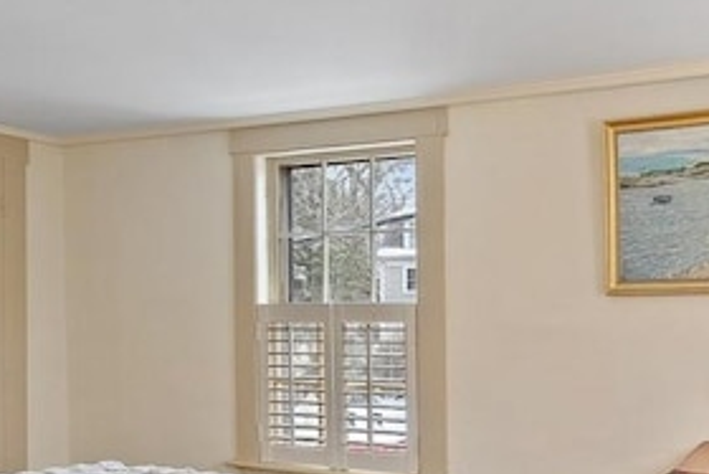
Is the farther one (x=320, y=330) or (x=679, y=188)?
(x=320, y=330)

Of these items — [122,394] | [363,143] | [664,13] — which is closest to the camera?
[664,13]

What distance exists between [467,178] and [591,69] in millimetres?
662

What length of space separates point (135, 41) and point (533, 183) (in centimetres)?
148

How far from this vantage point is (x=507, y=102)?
129 inches

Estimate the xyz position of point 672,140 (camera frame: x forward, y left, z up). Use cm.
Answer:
(291, -114, 35)

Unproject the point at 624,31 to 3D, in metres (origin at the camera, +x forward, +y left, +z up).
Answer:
(2.56, -0.84, 0.63)

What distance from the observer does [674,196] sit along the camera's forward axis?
2890 mm

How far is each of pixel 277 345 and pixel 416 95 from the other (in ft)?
4.23

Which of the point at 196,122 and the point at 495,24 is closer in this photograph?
the point at 495,24

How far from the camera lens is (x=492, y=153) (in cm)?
331

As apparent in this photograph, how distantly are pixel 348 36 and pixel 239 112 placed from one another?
1.21 metres

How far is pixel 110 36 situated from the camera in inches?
110

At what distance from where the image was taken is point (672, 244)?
2874mm

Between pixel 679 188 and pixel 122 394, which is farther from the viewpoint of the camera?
pixel 122 394

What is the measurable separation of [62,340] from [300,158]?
1.64 meters

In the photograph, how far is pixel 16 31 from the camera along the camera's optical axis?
2797 millimetres

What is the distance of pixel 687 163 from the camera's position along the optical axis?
113 inches

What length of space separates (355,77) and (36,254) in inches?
83.5

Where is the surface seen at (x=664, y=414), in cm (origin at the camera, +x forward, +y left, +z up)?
(285, -112, -64)

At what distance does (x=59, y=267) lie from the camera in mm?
4519

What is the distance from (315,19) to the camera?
2.55 meters

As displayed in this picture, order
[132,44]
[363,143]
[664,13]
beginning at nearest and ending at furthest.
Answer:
[664,13] → [132,44] → [363,143]
